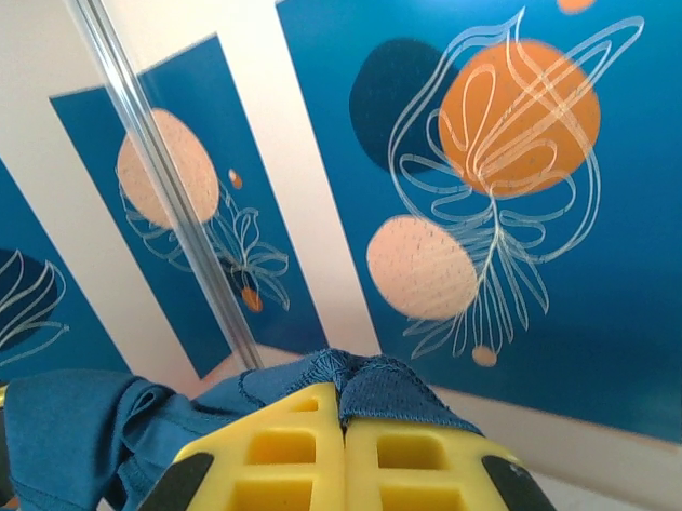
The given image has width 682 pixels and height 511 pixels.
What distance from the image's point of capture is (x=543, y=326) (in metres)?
0.536

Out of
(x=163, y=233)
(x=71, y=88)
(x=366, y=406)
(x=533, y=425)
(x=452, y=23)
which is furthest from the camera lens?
(x=163, y=233)

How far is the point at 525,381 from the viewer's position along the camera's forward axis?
594 mm

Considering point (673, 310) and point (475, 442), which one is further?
point (673, 310)

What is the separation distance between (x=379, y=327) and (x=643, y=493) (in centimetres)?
42.3

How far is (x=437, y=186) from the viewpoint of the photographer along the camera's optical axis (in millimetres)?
528

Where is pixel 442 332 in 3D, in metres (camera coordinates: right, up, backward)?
(0.153, -0.116, -0.640)

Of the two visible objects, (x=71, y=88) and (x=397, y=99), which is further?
(x=71, y=88)

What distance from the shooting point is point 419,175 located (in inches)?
21.04

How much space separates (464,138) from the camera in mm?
480

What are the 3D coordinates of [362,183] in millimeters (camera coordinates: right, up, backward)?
(30, 101, -592)

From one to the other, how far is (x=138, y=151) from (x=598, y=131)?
29.84 inches

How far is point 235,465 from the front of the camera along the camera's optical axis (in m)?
0.061

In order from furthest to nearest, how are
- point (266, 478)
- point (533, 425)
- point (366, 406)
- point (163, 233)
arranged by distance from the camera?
point (163, 233) → point (533, 425) → point (366, 406) → point (266, 478)

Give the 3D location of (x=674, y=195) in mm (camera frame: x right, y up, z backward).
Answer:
(309, 56, -390)

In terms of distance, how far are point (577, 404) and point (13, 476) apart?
1.974 feet

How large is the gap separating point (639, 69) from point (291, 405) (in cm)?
43.2

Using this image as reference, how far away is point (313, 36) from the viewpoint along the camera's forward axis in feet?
1.728

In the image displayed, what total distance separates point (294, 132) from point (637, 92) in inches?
16.30

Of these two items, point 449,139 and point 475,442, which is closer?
point 475,442

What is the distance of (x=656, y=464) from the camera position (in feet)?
1.759

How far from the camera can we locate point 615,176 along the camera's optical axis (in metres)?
0.410

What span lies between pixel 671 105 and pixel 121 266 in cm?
83.4
